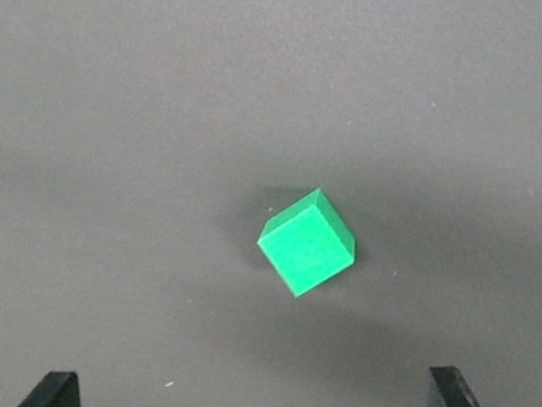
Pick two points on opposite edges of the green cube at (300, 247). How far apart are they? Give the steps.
Actual size ≈ 4.3 cm
Edges: (273, 266), (343, 220)
Size in the image = √((343 − 273)² + (266 − 220)²) = 84 px
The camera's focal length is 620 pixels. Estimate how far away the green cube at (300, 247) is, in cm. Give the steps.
Depth = focal length × actual size / size in the image = 620 × 4.3 / 84 = 31.7 cm
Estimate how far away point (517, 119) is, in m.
0.310
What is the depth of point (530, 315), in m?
0.331
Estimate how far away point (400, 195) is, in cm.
32.4
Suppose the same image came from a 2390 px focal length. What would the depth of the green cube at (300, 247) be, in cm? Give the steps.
Depth = focal length × actual size / size in the image = 2390 × 4.3 / 84 = 122.3 cm
